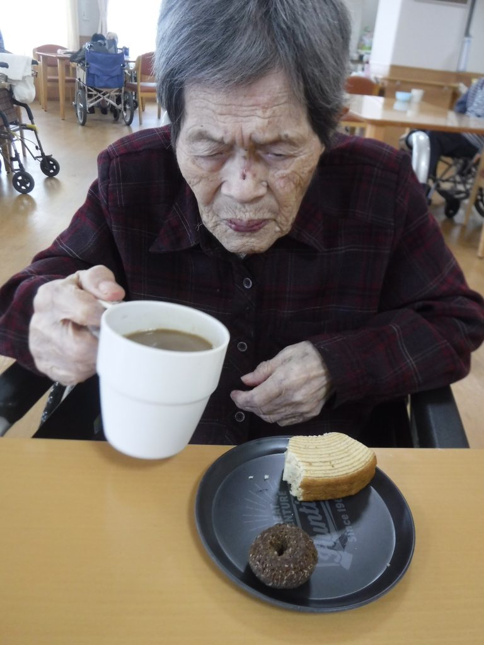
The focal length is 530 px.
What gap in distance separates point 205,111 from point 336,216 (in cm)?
37

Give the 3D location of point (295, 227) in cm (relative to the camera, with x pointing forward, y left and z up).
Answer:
(99, -10, 18)

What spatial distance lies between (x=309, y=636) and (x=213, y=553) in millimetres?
122

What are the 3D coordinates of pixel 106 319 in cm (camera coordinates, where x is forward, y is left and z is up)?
(54, 14, 0)

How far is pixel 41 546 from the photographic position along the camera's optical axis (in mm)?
565

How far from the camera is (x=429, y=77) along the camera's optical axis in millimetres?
7305

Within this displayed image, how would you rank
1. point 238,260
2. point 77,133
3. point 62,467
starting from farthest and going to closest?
point 77,133
point 238,260
point 62,467

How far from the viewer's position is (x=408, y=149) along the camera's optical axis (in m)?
3.91

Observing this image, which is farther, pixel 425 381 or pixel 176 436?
pixel 425 381

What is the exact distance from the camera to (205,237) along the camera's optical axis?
39.2 inches

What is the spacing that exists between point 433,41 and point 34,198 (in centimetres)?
576

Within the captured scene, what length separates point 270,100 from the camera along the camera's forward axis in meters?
0.75

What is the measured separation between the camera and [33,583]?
52 cm

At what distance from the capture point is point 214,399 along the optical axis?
1.05 m

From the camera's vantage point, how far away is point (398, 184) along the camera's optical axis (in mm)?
1042

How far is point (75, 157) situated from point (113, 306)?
5.69 m

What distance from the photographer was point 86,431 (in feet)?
3.34

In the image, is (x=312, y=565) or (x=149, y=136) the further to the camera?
(x=149, y=136)

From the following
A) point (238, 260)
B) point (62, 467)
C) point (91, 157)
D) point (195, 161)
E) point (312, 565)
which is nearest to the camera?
point (312, 565)

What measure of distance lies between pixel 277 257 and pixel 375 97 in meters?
3.93

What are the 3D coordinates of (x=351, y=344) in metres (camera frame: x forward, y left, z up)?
(0.94, -0.19, -0.04)

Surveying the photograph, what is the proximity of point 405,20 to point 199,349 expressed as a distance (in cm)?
775

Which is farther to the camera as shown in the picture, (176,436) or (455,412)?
(455,412)
